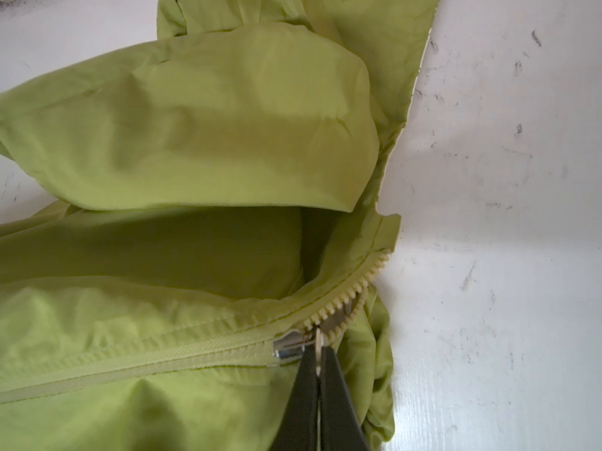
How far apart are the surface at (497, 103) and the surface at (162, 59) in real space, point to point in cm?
24.3 cm
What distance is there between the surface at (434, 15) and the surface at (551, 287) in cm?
21.0 cm
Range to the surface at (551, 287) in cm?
15.8 cm
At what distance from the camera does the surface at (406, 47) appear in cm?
19.9 cm
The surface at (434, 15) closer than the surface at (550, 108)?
nope
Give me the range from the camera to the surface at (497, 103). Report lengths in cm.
17.8 cm
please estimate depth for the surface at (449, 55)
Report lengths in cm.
19.2 cm
